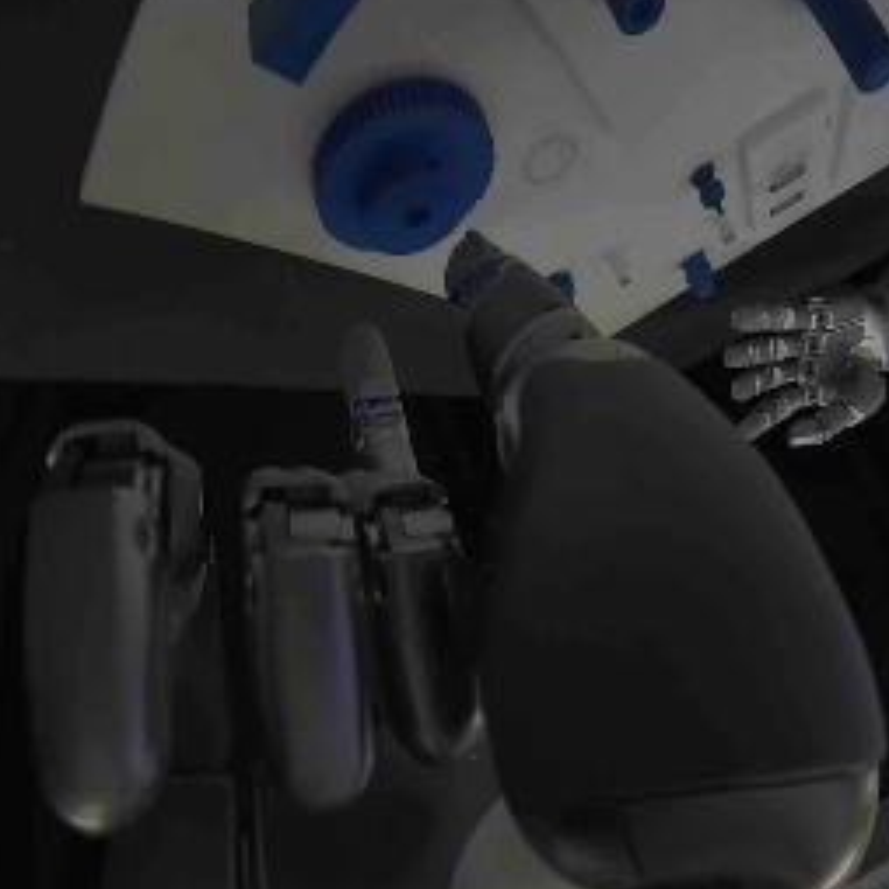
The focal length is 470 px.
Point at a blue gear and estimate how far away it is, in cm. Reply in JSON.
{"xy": [400, 162], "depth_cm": 12.6}
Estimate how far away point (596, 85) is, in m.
0.133
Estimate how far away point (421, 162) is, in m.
0.128
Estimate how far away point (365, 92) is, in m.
0.118
